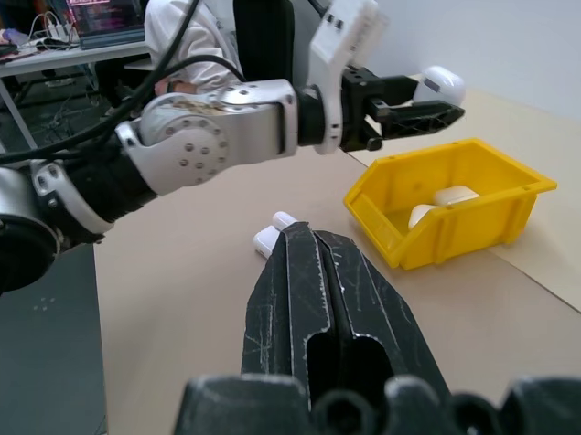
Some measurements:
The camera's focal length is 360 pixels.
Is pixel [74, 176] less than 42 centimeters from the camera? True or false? True.
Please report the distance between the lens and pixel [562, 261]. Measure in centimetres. 36.2 centimeters.
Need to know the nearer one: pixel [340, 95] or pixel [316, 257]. Pixel [316, 257].
